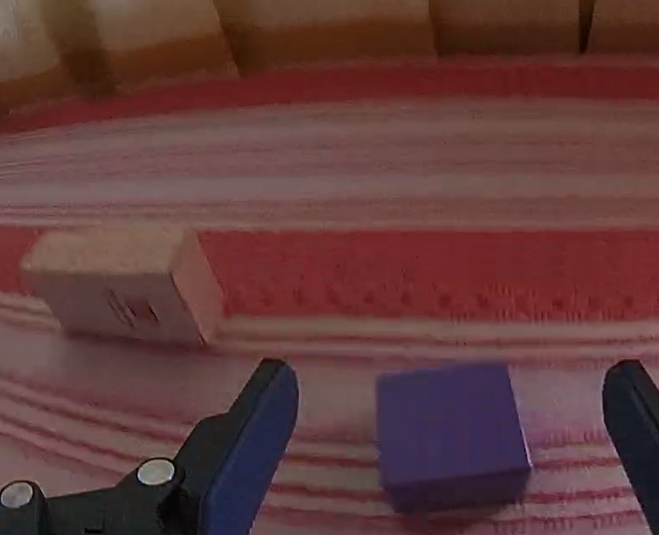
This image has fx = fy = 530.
dist the spot at 250,442 to the spot at 295,76 in millimeters? Answer: ~317 millimetres
How far back from the lens is the spot at 255,303 in millimeters? Answer: ~214 millimetres
From the camera, how far is the spot at 295,76 in millimeters? Answer: ~365 millimetres
Calculate the distance from the spot at 94,91 to the spot at 547,532. (in millimeters) Answer: ~461 millimetres
Which is further off, the spot at 394,154 or the spot at 94,91? Answer: the spot at 94,91
Can you measure the spot at 587,467 to the spot at 394,154 in millimeters? Answer: ~188 millimetres
From the viewpoint of this shot, is the spot at 587,467 under 66 millimetres away? (yes/no) Answer: no
